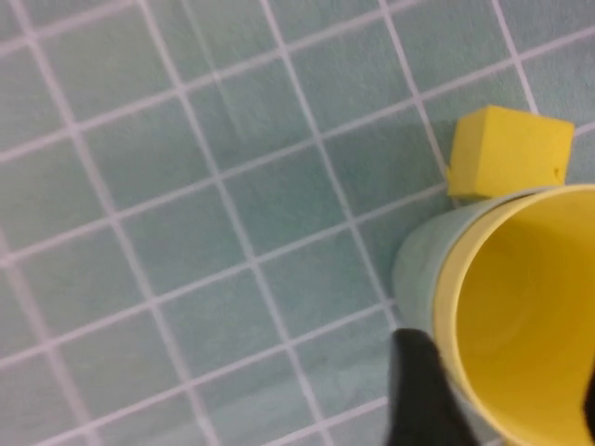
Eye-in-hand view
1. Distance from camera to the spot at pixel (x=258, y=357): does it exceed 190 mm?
yes
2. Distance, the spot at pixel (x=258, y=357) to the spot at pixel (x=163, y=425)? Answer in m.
0.056 m
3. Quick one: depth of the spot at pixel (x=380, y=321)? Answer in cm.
28.3 cm
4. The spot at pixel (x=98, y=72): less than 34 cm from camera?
yes
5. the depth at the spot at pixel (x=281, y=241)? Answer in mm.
279 mm
